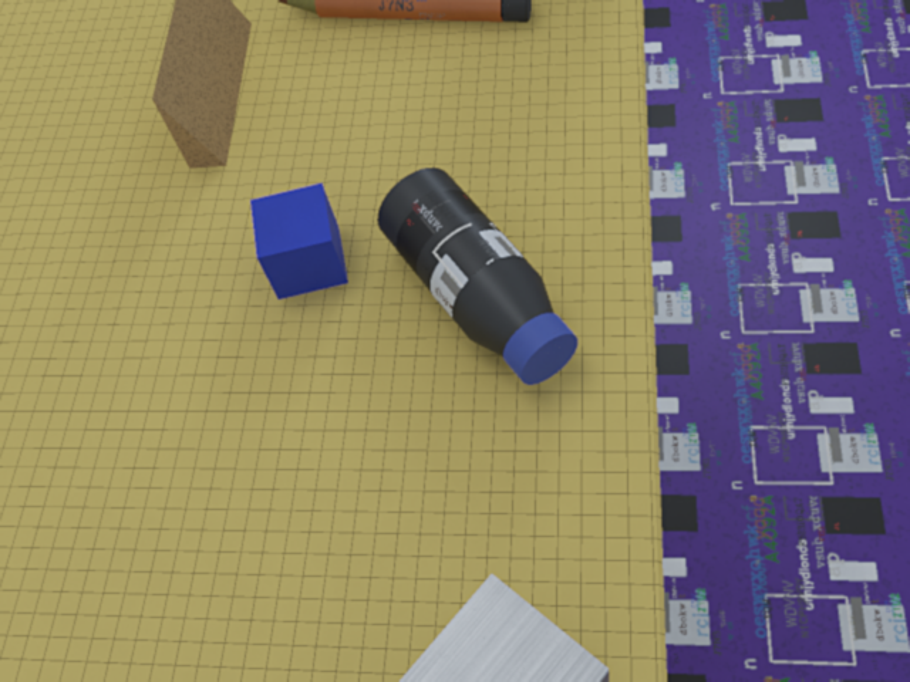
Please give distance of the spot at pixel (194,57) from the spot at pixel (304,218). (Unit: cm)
~13.4 cm.
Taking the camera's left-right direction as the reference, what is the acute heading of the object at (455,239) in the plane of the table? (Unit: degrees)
~57 deg.
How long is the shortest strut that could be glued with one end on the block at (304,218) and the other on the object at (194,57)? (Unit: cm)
~6.2 cm.
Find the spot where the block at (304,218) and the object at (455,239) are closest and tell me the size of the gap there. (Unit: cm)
~2.1 cm.
